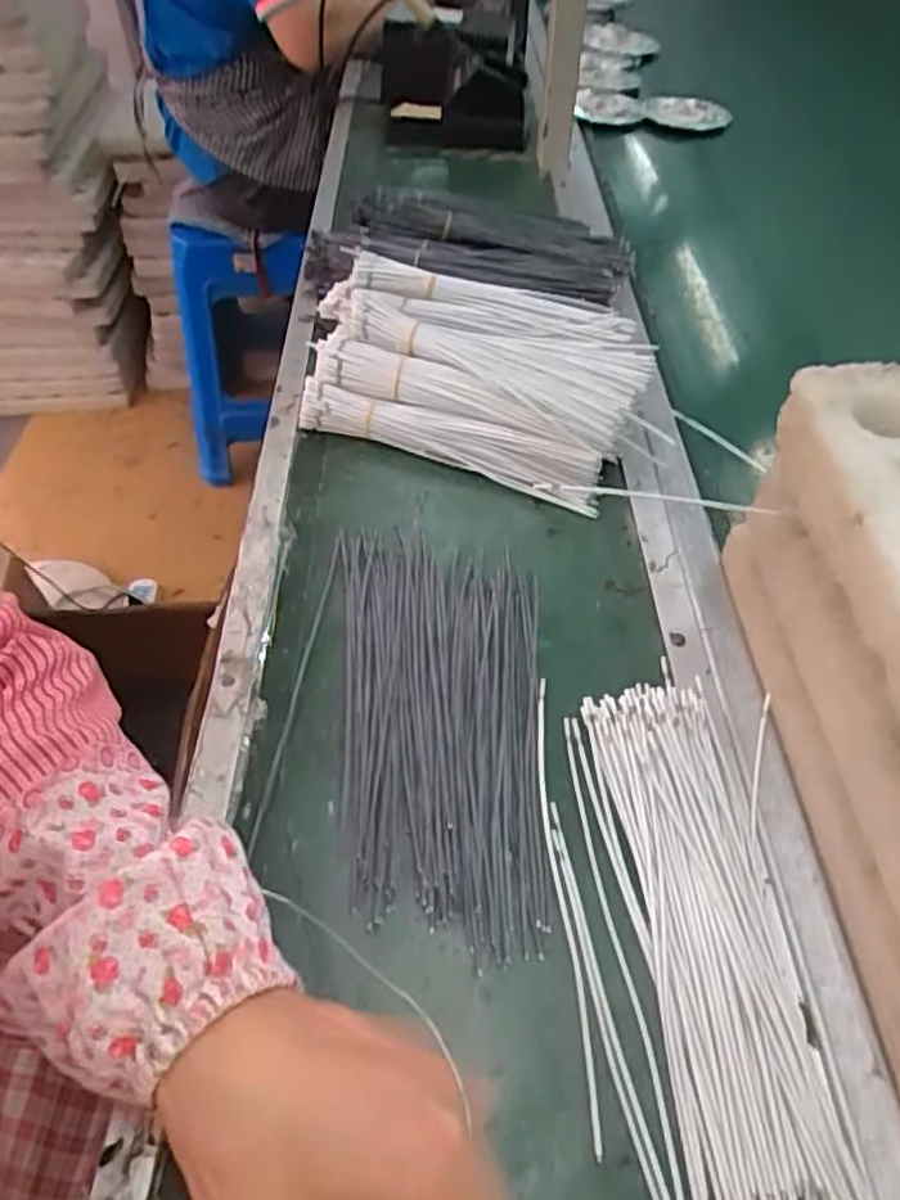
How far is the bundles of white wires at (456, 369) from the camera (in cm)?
54.3
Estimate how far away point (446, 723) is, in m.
0.388
